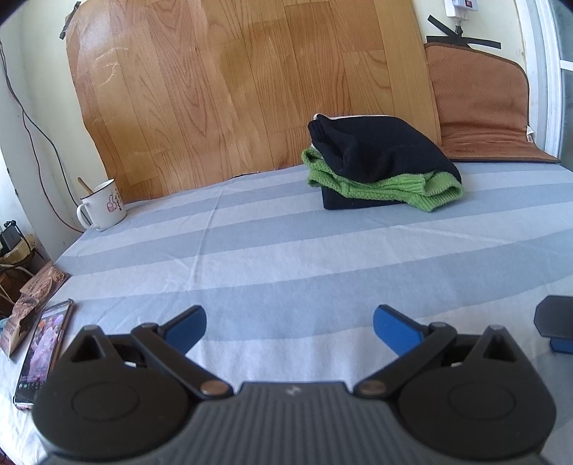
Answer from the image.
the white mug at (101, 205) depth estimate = 43 centimetres
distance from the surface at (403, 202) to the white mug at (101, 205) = 53 centimetres
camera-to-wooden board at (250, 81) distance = 44 centimetres
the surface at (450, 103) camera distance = 43 centimetres
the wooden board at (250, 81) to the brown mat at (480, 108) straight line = 50 centimetres
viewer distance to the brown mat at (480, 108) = 43 centimetres
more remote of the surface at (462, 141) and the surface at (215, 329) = The surface at (462, 141)
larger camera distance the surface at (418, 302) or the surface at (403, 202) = The surface at (403, 202)
